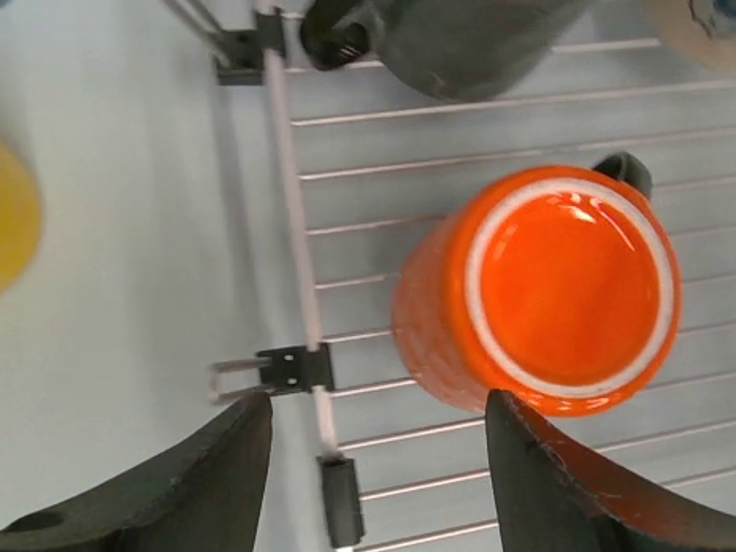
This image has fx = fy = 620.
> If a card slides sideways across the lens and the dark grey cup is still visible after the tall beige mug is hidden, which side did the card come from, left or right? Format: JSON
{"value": "right"}
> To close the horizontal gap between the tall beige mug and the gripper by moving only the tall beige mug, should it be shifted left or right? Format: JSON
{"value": "left"}
